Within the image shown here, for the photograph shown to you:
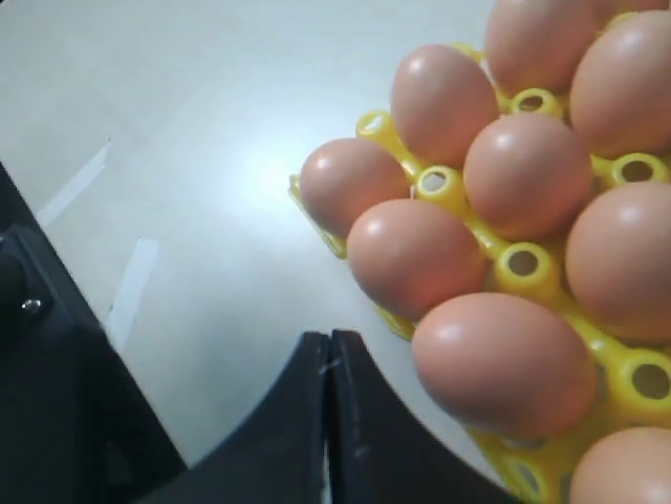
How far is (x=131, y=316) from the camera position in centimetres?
29.9

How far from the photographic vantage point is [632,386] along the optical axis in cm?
14.6

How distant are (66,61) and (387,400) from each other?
0.49 m

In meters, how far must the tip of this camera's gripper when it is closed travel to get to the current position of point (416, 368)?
0.05

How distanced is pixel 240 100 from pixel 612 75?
0.24m

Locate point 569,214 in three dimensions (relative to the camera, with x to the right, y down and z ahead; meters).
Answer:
(0.078, -0.005, 0.173)

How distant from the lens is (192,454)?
0.804 feet

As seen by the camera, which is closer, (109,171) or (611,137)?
(611,137)

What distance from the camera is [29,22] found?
54.6cm

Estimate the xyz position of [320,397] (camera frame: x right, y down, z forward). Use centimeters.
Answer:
(-0.2, 2.8, 8.8)

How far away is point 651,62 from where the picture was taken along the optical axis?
16.6cm

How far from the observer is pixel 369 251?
173 millimetres

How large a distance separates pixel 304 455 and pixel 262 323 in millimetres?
196

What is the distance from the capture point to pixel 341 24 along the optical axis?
0.35 m

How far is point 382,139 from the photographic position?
0.762 ft

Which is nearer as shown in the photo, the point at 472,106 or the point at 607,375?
the point at 607,375

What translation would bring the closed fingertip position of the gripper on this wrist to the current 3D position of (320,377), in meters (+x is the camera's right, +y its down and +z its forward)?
(-0.002, -0.005, -0.027)

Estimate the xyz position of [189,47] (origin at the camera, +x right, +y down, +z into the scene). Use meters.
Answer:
(-0.113, -0.142, 0.404)

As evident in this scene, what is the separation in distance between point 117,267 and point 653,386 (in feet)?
0.93

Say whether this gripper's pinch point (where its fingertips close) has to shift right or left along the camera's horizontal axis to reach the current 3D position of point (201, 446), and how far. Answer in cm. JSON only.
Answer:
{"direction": "left", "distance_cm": 6.2}

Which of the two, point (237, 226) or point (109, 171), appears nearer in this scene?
point (237, 226)

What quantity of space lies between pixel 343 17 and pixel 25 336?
0.28 metres

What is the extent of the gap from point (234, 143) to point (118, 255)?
101mm

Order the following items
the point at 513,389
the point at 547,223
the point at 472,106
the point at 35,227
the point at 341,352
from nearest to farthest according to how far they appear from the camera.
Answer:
the point at 341,352 < the point at 513,389 < the point at 547,223 < the point at 472,106 < the point at 35,227

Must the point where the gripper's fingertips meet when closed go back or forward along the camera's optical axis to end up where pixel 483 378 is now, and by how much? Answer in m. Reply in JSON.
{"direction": "forward", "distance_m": 0.021}

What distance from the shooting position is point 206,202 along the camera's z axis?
0.32 m

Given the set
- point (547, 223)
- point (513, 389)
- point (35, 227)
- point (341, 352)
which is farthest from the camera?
point (35, 227)
